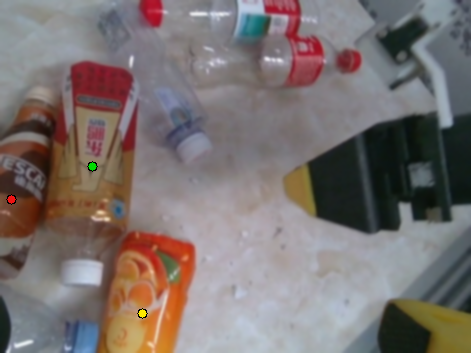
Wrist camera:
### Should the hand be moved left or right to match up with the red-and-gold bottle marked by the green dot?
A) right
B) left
B)

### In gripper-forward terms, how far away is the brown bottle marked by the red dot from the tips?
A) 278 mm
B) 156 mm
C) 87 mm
B)

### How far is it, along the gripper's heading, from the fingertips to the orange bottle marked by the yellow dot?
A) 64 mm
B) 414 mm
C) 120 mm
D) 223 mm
C)

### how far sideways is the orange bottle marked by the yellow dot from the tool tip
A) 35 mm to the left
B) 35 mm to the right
A)

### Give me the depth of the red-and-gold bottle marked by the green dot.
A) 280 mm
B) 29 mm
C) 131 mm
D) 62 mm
A)

